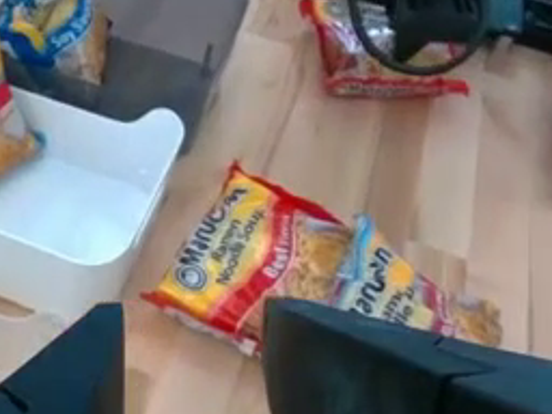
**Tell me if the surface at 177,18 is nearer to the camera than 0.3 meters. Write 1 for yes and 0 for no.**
0

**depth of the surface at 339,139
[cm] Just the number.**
60.9

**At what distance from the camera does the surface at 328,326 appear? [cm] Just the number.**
8.7

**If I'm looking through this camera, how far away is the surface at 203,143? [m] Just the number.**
0.568

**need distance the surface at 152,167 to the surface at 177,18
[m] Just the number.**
0.171

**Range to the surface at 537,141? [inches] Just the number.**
26.3

